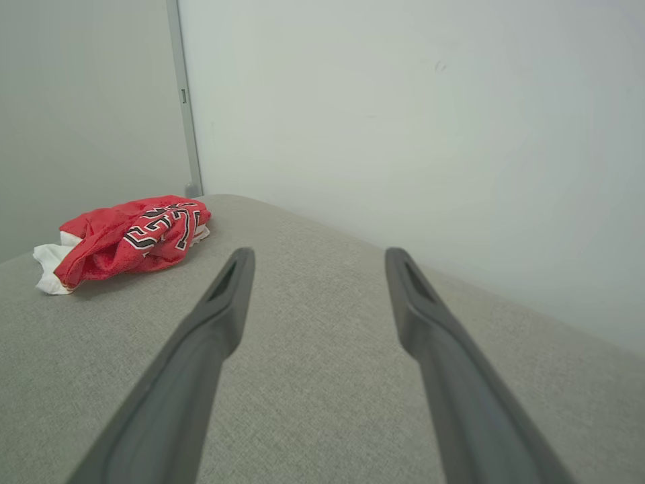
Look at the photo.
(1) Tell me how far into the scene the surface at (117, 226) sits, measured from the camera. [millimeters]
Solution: 378
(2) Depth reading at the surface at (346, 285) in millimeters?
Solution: 398
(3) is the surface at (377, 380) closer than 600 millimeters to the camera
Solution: Yep
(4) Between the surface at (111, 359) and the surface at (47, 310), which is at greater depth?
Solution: surface at (47, 310)
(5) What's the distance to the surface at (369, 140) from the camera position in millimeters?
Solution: 616
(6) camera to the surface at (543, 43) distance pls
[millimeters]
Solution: 415
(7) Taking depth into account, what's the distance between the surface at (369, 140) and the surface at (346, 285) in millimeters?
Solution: 332
